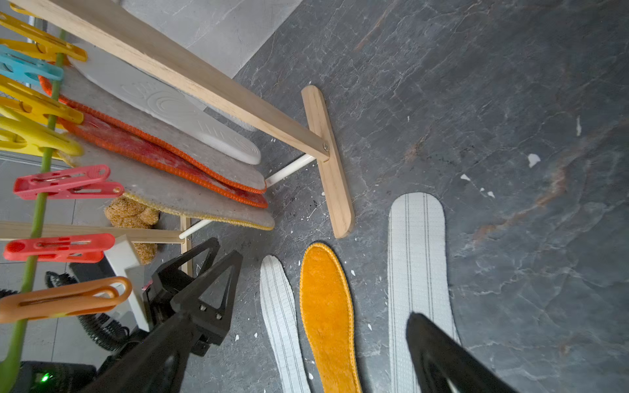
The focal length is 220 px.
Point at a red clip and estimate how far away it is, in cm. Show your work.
Pixel: (77, 183)
Edge pixels: (68, 169), (69, 198)
Span in pixels = sqrt((69 - 68)^2 + (198 - 169)^2) = 29 px
True span: about 2.1 cm
Depth = focal length * true span / span in pixels = 220 * 2.1 / 29 = 15.9 cm
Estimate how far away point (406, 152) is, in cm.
25.4
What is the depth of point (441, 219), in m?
0.222
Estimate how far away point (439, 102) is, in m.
0.239
